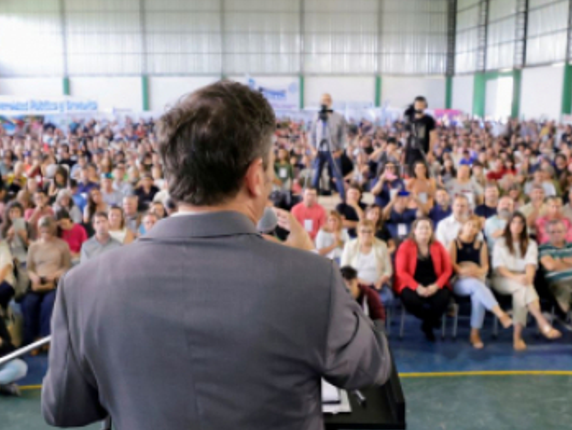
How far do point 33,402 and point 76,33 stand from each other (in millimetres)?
25993

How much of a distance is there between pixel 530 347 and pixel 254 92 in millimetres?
5045

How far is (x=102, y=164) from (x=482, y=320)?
21.7 feet

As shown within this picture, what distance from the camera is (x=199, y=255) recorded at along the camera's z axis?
0.90 m

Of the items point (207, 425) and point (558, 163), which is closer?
point (207, 425)

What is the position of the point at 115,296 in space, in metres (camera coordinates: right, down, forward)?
(-0.29, 0.13, 0.92)

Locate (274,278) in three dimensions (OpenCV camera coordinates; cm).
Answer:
(-2, 10, 91)

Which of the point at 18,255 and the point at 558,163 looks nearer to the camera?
the point at 18,255

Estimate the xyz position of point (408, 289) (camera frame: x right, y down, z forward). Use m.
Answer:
(1.14, 0.68, 5.31)

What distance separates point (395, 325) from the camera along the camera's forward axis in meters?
5.90

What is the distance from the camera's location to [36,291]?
16.4 feet

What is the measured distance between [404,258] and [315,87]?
23.6 metres

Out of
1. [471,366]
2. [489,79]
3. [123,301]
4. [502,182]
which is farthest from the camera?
[489,79]

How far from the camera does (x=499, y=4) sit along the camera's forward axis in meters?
24.7

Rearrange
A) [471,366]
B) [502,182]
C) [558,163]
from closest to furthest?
[471,366], [502,182], [558,163]

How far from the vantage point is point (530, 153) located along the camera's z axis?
40.7ft

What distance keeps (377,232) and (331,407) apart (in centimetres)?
478

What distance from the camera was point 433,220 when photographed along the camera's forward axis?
6649 mm

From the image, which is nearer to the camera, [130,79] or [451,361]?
[451,361]

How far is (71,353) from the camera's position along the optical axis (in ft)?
3.33

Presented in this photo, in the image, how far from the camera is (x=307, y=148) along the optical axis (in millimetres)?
12772

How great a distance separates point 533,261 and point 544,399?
135cm

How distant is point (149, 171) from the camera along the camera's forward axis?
858 centimetres
